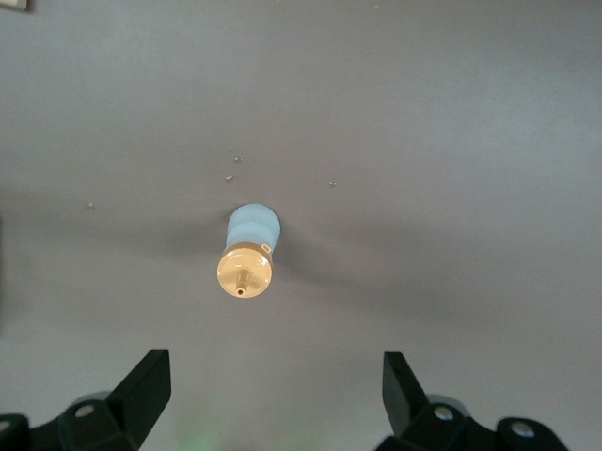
Estimate the true distance between the spot at pixel 187,129 and the spot at pixel 364,204. Say it as you would aloud.

Two hundred fifty-four millimetres

Would you say the spot at pixel 38,245 sits under 200 millimetres away from the camera?

No

farther from camera: the spot at pixel 481,353 or the spot at pixel 507,28?

The spot at pixel 481,353

How much distance separates the camera from the spot at pixel 187,129? Say it as you would aloud.

Four hundred sixty-four millimetres

Could you work out the distance between the spot at pixel 332,211 and the spot at pixel 507,28? Say it as you would aloud.

Three hundred eighteen millimetres

Tell me the distance from the camera to the spot at pixel 332,211. Say it as you would aloud.

Five hundred four millimetres

Please report the distance between the lens and the spot at pixel 364,204. Say it as you would aloud.

Five hundred four millimetres

